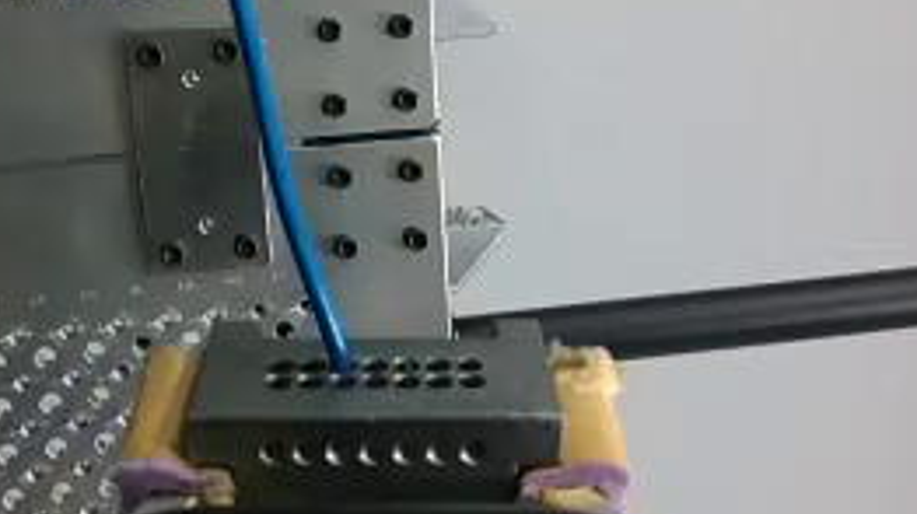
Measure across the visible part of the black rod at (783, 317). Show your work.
Real span ≈ 2.8 cm
Opposite edges: (780, 286), (786, 341)
Span in the image = √((786 − 780)² + (341 − 286)²) = 55 px
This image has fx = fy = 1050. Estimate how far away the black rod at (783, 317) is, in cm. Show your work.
Depth = focal length × real span ÷ span in the image = 1050 × 2.8 ÷ 55 = 53.5 cm
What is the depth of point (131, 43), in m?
0.42
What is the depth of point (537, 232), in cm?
49.4
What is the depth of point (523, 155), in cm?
48.5
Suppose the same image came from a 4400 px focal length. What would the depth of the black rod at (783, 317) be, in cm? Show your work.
Depth = focal length × real span ÷ span in the image = 4400 × 2.8 ÷ 55 = 224.0 cm
